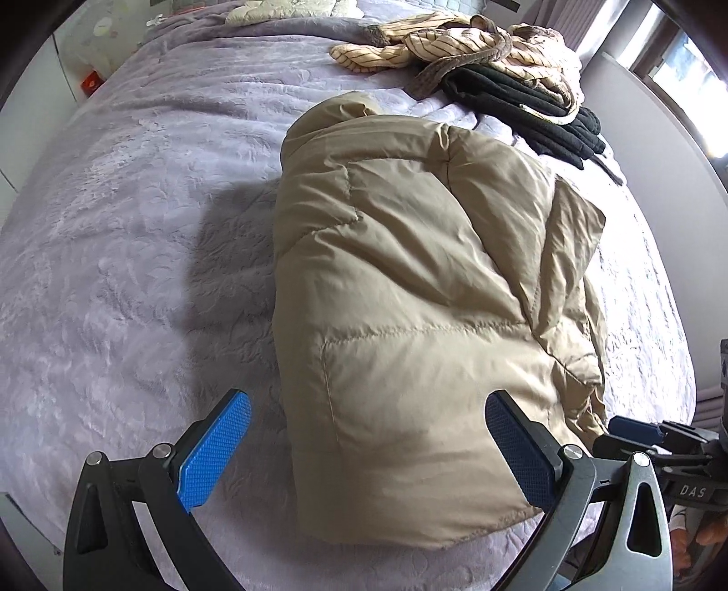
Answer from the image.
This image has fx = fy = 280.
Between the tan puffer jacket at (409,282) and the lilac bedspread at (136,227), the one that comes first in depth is the tan puffer jacket.
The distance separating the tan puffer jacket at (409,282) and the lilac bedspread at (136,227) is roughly thirty-seven centimetres.
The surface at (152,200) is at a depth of twenty-nine centimetres.
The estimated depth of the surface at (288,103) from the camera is thirty-nine centimetres.
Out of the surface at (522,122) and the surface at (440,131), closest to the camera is the surface at (440,131).
